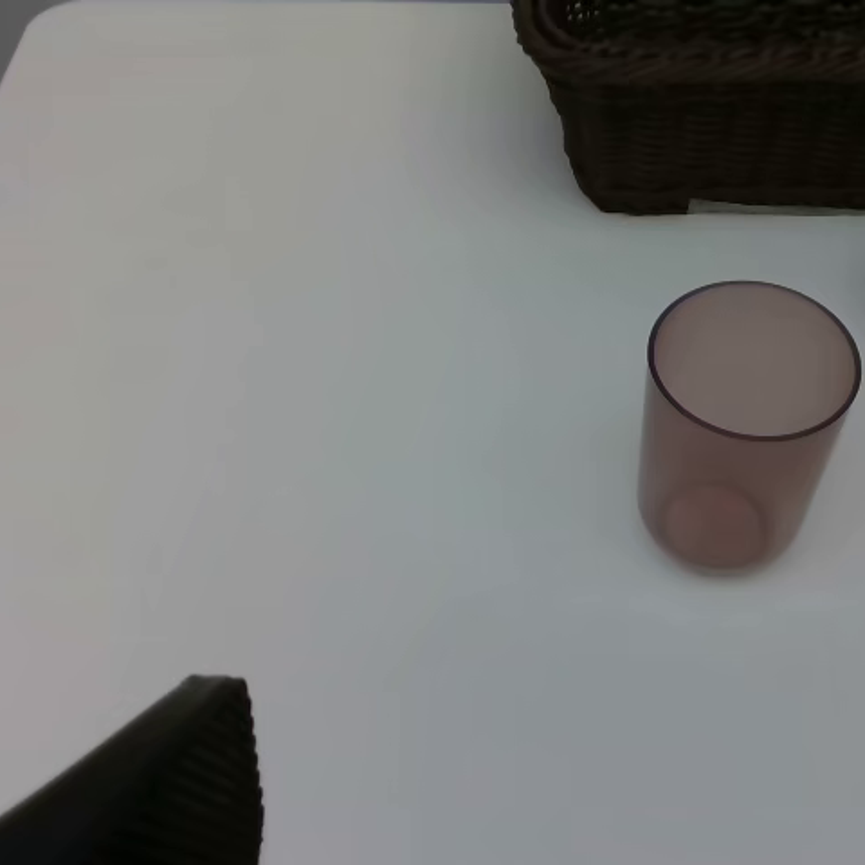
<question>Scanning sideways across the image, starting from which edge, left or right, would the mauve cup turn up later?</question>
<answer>Left</answer>
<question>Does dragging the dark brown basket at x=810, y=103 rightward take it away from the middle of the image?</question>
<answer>Yes</answer>
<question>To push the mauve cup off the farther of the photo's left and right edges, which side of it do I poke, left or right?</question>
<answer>Right</answer>
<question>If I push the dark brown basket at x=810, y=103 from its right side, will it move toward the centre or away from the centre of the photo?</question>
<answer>Toward the centre</answer>
